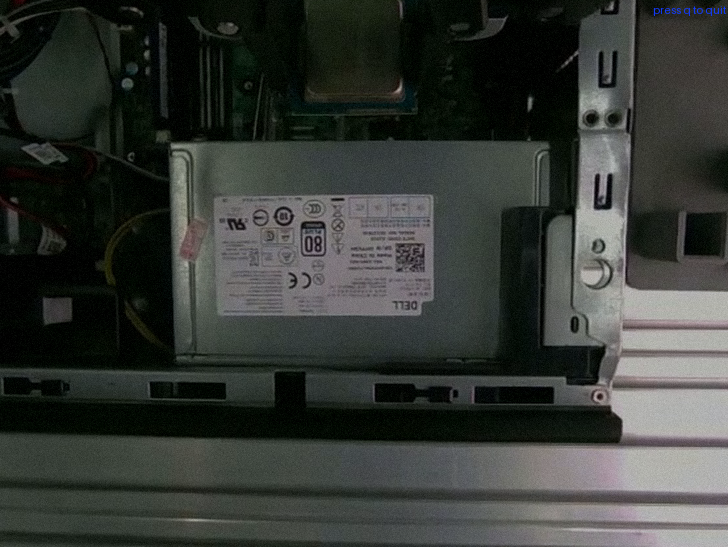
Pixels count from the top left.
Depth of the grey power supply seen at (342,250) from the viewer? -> about 18.5 cm
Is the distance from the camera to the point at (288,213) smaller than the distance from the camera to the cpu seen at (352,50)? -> nope
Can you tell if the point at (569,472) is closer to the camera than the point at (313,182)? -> nope
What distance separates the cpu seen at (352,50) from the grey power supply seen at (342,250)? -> about 6.6 cm
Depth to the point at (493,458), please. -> about 34.8 cm
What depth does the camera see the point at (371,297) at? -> about 18.5 cm
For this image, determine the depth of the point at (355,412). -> about 17.8 cm
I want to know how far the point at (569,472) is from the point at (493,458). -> about 5.3 cm
